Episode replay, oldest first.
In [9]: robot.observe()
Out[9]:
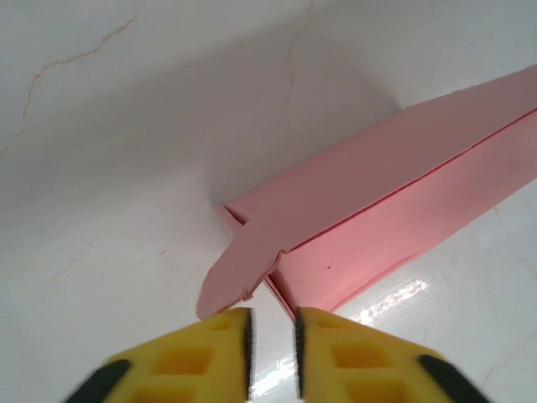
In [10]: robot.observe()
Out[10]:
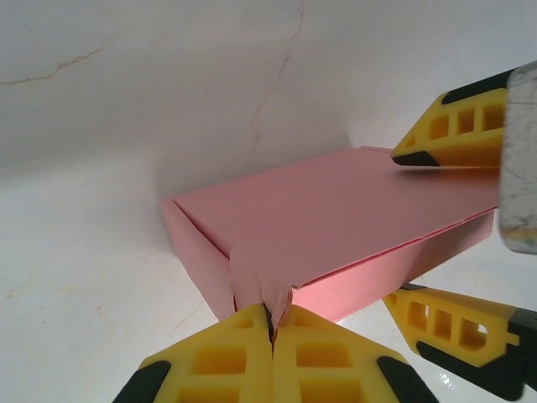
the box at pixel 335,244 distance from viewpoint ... 11.8 centimeters
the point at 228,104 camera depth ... 22.1 centimeters
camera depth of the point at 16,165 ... 17.2 centimeters
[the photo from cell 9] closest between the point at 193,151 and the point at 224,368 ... the point at 224,368
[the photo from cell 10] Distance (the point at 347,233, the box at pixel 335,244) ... 1.0 centimeters
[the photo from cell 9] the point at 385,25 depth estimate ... 24.4 centimeters
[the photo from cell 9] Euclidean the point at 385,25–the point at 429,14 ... 4.0 centimeters
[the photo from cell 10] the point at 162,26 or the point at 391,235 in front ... the point at 391,235
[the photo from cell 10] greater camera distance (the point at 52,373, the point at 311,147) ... the point at 311,147
